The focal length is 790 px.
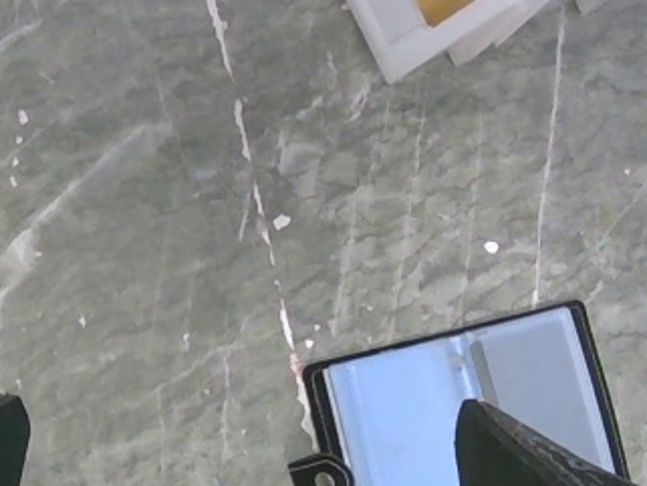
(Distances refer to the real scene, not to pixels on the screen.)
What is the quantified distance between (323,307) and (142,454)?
0.361 ft

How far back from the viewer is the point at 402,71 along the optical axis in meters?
0.390

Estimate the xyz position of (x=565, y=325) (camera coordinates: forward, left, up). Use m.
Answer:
(0.409, -0.123, -0.043)

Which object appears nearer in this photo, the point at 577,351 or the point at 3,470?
the point at 3,470

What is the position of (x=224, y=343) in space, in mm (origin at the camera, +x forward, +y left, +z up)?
(364, 46, -47)

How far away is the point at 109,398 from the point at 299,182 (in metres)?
0.138

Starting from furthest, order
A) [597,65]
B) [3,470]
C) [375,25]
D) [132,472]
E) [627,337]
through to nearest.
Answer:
[597,65], [627,337], [375,25], [132,472], [3,470]

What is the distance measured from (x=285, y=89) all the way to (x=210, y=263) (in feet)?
0.319

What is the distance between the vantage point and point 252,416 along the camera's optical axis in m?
0.360

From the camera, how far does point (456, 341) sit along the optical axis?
391 mm

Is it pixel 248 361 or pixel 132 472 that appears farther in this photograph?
pixel 248 361

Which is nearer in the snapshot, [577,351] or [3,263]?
[3,263]

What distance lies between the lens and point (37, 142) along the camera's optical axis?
14.14 inches

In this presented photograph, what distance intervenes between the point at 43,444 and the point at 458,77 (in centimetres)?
28.0

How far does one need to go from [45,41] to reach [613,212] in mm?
308

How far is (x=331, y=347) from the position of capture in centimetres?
37.9

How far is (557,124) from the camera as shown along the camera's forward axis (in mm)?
447

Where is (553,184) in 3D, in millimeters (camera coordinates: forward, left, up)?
(437, -123, 30)

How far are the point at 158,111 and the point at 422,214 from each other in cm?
14.1

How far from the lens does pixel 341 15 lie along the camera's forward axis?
422mm

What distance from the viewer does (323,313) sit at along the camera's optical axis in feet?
1.252

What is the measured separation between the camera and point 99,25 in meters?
0.381

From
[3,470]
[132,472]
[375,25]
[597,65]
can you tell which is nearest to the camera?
[3,470]
